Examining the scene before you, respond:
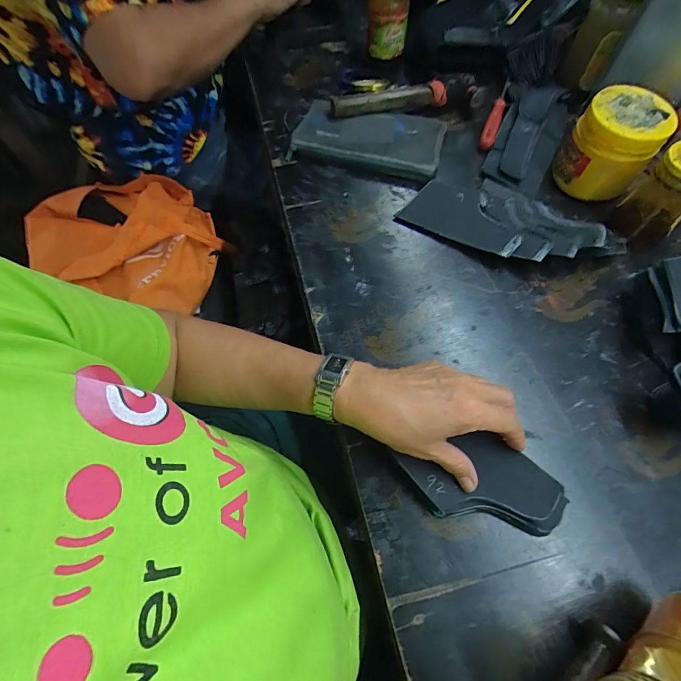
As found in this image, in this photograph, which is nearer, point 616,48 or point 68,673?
point 68,673

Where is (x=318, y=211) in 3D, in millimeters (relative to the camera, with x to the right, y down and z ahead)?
(-29, -170, 486)

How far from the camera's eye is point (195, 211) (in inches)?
28.84

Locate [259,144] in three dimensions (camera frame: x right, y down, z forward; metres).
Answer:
(-0.158, -0.381, 0.722)

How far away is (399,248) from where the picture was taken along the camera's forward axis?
0.46 metres

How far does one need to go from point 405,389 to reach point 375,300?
0.16 m

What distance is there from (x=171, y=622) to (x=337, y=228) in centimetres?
41.5

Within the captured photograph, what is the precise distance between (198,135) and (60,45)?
0.22 metres

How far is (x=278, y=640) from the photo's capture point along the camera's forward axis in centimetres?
21.0

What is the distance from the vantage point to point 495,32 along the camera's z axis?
1.760 feet

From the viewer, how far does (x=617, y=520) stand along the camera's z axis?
1.051 feet

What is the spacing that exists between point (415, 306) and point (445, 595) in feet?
0.89

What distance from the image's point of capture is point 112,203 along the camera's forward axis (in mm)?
748

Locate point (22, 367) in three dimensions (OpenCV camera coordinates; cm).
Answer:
(-14.2, 1.2, 16.5)

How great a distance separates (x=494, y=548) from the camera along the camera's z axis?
1.030 ft

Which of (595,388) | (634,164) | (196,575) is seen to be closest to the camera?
(196,575)

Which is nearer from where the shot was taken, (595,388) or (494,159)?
(595,388)

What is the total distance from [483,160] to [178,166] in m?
0.57

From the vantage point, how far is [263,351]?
32.6cm

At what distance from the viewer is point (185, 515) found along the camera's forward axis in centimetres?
18.7

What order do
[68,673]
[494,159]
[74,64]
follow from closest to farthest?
[68,673]
[494,159]
[74,64]

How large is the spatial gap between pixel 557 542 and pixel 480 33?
2.147 feet

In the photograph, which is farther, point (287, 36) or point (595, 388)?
point (287, 36)
